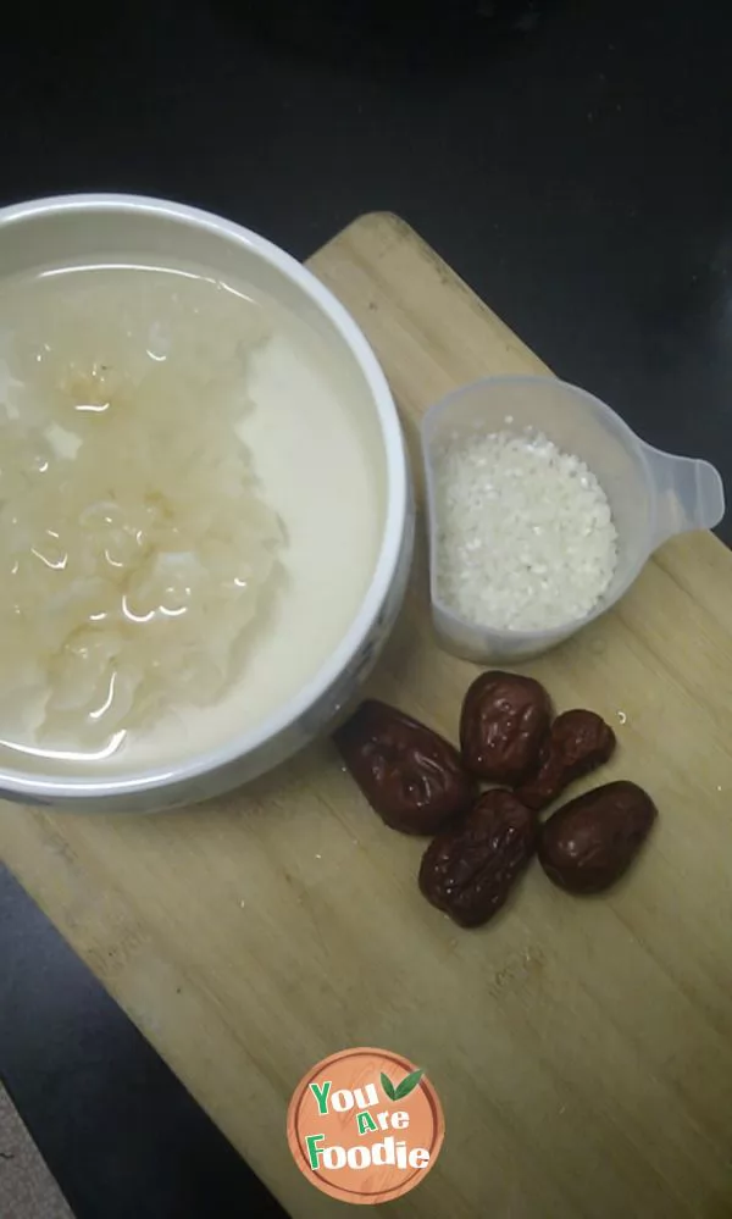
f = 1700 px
[INFO] the dried date at (480,858) / the plastic measuring cup at (617,470) distance: 12.0 centimeters
[INFO] width (the plastic measuring cup): 6.8 centimeters
[INFO] the plastic measuring cup z-depth: 48.8 centimeters
